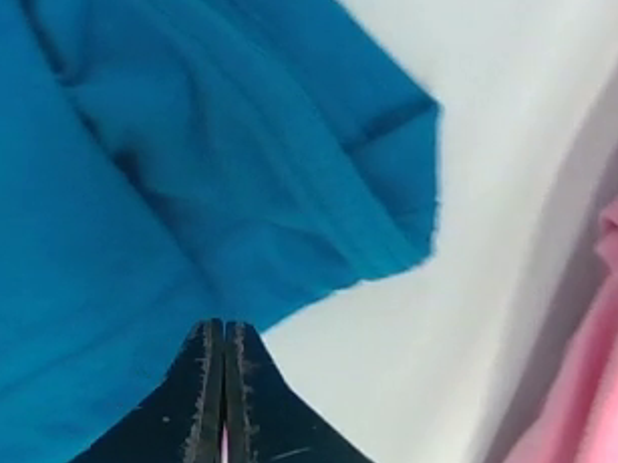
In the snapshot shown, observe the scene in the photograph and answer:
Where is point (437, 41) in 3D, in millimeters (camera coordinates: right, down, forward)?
(29, -43, 184)

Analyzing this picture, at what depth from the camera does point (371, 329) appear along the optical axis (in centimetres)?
19.3

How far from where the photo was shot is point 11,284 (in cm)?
15.4

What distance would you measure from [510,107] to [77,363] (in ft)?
0.380

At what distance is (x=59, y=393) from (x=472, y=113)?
113 mm

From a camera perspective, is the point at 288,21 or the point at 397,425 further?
the point at 397,425

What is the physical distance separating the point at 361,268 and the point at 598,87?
0.079m

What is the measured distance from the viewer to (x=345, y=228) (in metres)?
0.164

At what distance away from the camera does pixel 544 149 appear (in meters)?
0.199

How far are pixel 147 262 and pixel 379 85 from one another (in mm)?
62

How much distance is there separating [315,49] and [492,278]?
0.075 meters

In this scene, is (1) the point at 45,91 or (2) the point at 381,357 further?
(2) the point at 381,357

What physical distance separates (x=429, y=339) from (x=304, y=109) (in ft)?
0.245

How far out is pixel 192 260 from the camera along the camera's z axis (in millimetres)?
167

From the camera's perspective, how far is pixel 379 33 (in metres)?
0.179

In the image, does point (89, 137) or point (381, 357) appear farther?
point (381, 357)

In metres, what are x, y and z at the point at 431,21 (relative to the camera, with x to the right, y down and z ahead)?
(0.027, -0.047, 0.183)

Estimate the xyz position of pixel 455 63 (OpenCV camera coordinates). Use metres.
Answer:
(0.033, -0.038, 0.187)

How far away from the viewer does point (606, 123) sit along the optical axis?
203 millimetres

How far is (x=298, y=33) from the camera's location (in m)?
0.165

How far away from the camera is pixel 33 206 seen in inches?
5.99
